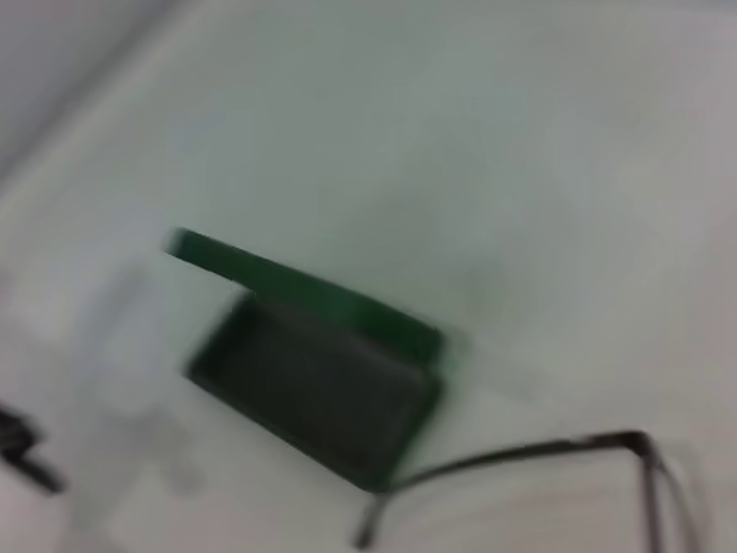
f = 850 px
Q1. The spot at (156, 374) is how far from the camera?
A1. 514 millimeters

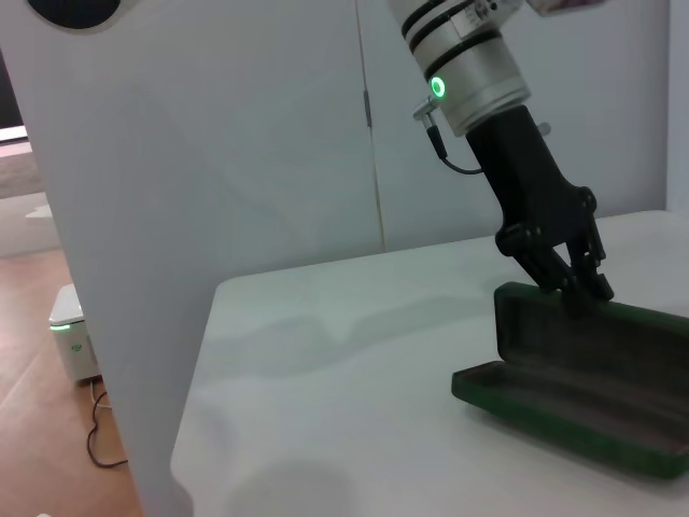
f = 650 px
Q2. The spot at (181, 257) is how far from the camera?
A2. 777 millimeters

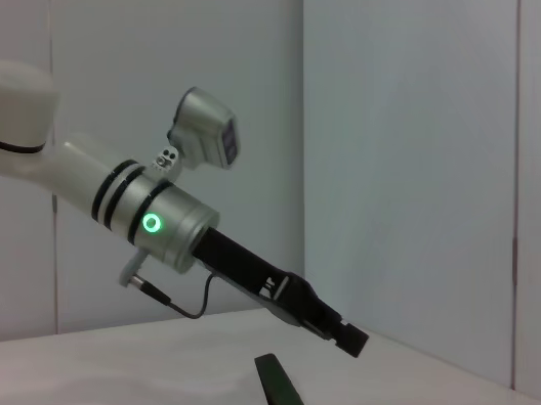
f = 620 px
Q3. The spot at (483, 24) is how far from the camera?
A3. 593 millimeters

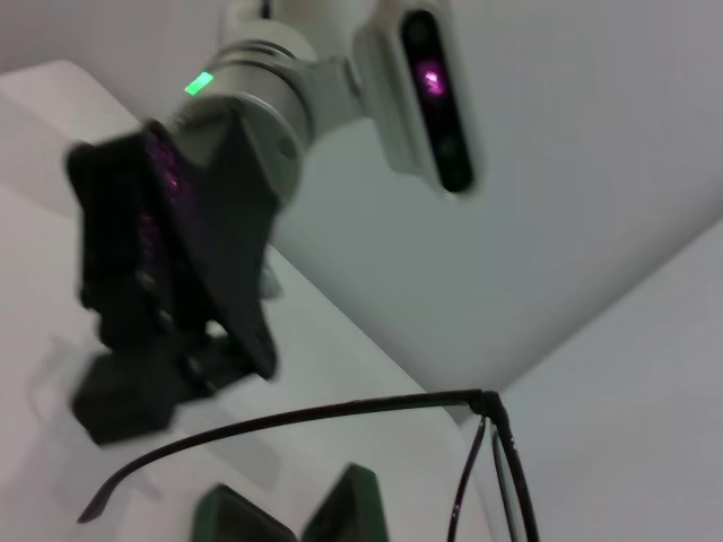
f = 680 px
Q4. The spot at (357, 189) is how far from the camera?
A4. 698 millimeters

